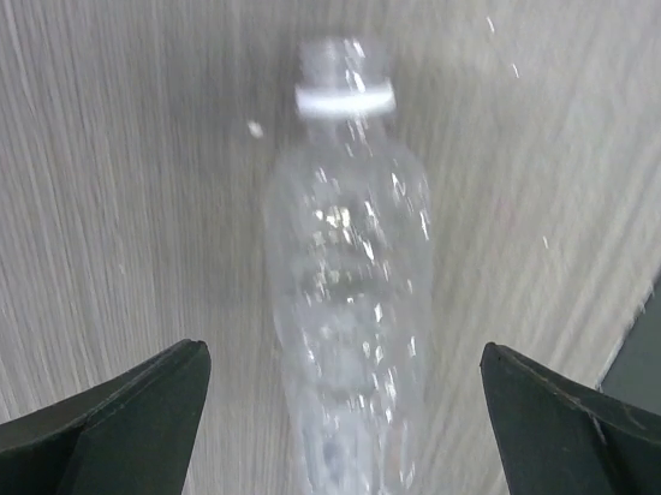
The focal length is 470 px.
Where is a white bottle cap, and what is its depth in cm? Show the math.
Position in the image: (319, 102)
Edges: (297, 103), (394, 98)
Size in the image = sqrt((394 - 297)**2 + (103 - 98)**2) = 97 px
Actual size ~ 3.8 cm
Depth = focal length * actual size / size in the image = 470 * 3.8 / 97 = 18.4 cm
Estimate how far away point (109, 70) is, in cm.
17.8
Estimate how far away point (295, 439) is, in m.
0.280
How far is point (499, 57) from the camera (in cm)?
17.3
